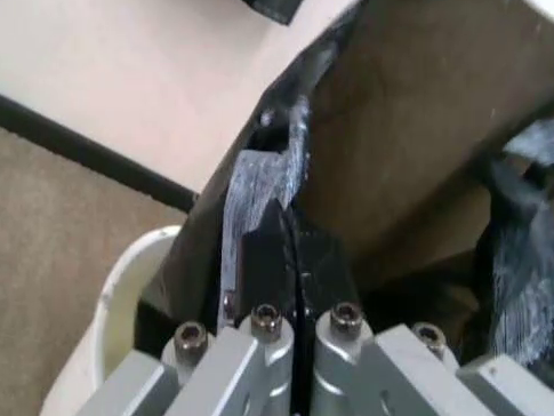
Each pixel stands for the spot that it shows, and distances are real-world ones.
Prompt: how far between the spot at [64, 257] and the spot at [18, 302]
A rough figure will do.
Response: 9 centimeters.

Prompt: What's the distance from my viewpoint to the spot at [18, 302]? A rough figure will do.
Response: 52 centimeters.

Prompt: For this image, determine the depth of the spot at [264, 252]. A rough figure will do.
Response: 11 centimeters.

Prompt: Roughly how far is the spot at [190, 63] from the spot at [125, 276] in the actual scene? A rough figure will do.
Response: 32 centimeters.

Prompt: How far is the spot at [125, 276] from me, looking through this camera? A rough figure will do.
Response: 37 centimeters.

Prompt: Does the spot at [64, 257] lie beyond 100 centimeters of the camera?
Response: No.

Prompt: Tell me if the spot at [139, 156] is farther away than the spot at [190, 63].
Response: Yes.

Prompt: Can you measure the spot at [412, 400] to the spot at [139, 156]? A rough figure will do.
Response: 71 centimeters.

